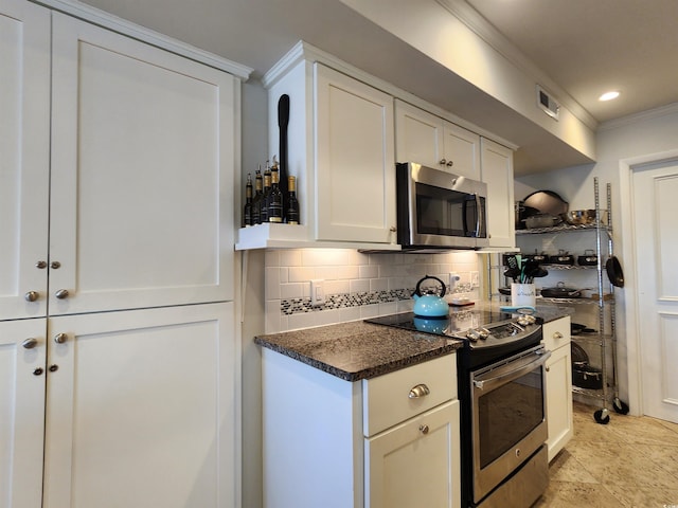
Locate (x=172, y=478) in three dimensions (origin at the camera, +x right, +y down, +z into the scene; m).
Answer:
(-0.63, 0.85, 1.28)

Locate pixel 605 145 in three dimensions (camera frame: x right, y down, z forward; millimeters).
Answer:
(2349, -958, 2990)

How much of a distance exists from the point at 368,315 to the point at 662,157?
2.77 meters

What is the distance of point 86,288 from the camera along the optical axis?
3.72 feet

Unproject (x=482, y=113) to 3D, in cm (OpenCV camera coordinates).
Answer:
(85, -83, 200)

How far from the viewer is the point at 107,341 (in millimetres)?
1174

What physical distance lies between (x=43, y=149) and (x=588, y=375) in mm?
3831

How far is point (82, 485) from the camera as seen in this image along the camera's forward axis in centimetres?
111

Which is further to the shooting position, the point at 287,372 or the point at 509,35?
the point at 509,35

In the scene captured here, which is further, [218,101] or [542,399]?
[542,399]

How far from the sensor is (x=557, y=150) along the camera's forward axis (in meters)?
2.69

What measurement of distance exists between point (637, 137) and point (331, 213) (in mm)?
2994

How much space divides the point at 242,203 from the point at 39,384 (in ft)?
3.04

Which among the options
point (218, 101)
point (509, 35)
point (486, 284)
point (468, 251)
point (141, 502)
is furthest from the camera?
point (486, 284)

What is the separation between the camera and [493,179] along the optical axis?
234 cm

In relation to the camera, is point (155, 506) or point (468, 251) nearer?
point (155, 506)

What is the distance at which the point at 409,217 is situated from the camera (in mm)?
1673

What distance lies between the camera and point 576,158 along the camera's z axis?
2895 millimetres

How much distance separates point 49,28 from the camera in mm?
1085

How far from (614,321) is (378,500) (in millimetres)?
2895

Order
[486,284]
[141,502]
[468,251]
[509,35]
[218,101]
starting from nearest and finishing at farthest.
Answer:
[141,502]
[218,101]
[509,35]
[468,251]
[486,284]

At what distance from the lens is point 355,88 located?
154 centimetres

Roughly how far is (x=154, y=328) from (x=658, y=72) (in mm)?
3225
